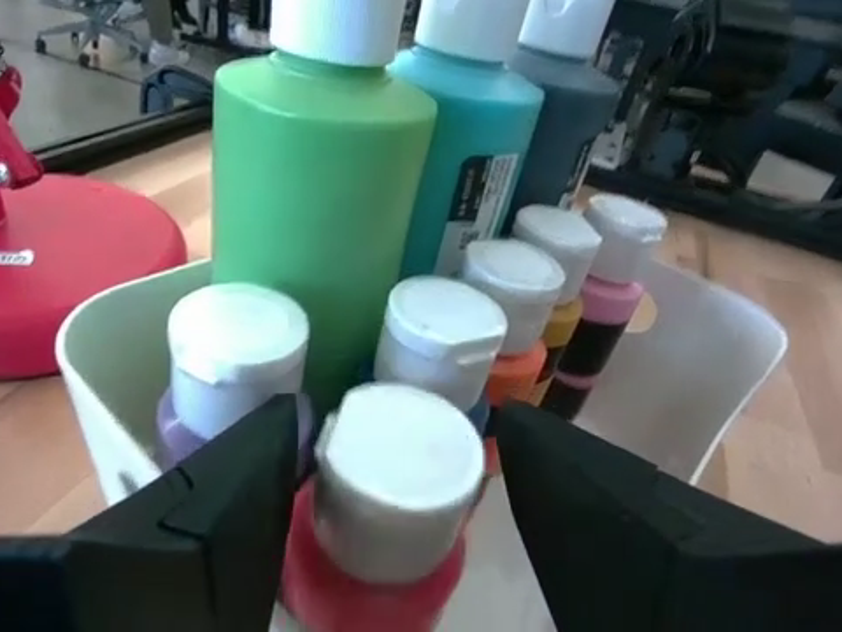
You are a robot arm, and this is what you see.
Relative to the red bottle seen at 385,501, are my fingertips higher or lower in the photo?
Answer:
Higher.
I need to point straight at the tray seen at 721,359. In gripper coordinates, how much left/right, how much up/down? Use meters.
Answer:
Right by 0.125 m, then down by 0.027 m.
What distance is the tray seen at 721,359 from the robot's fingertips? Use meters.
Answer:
0.156 m.
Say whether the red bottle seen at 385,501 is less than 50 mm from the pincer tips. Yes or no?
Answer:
Yes.
